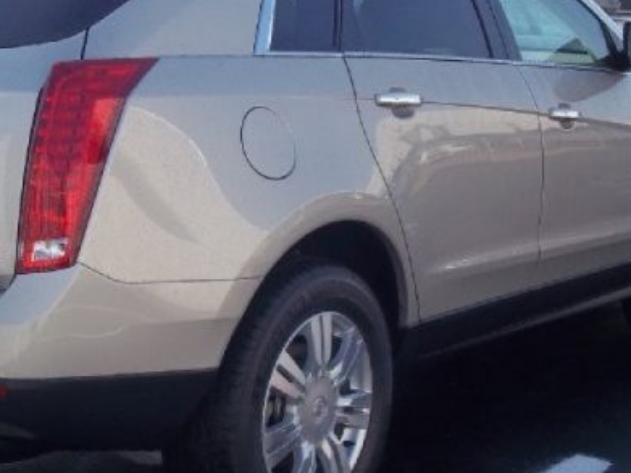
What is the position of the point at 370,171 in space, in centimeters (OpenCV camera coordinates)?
(15, -18, 402)

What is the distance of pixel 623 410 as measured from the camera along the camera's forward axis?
5400 mm

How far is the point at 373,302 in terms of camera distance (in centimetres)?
413

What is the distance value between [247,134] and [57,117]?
0.54 m

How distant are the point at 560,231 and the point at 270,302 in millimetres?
1692

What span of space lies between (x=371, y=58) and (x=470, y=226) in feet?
2.25

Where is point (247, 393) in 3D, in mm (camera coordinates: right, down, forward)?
(-175, 404, 3686)

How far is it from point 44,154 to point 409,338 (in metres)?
1.51

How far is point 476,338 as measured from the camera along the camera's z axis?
15.8 feet

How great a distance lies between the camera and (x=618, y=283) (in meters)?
5.69

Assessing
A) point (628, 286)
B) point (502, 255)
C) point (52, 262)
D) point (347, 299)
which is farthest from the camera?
point (628, 286)

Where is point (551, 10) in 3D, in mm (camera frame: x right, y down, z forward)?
(863, -831, 5319)

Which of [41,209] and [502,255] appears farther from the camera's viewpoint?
[502,255]

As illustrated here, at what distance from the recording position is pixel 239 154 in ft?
11.8

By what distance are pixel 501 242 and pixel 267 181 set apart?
1313mm

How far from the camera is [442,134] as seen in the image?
14.4 feet

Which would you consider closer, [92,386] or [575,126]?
[92,386]

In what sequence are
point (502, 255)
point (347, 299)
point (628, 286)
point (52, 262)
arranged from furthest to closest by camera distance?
point (628, 286), point (502, 255), point (347, 299), point (52, 262)

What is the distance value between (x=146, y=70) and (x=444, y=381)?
2.69 metres

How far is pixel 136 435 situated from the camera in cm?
352

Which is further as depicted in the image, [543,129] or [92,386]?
[543,129]

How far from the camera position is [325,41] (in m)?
4.08

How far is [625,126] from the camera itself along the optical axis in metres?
5.51
